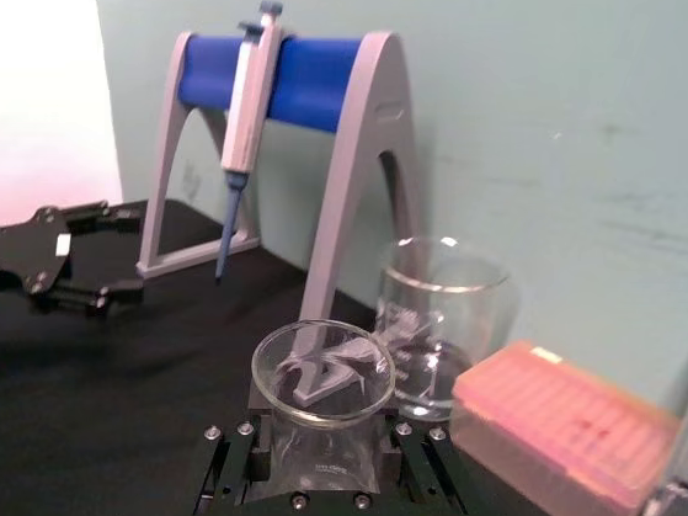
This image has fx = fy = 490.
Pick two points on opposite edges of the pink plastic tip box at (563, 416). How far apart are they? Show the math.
Physical size ≈ 9.4 cm
Edges: (523, 495), (586, 373)
Size in the image = sqrt((586 - 523)^2 + (495 - 373)^2) = 137 px
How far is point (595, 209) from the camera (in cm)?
32.7
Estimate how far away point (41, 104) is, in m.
0.952
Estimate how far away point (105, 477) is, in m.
0.314
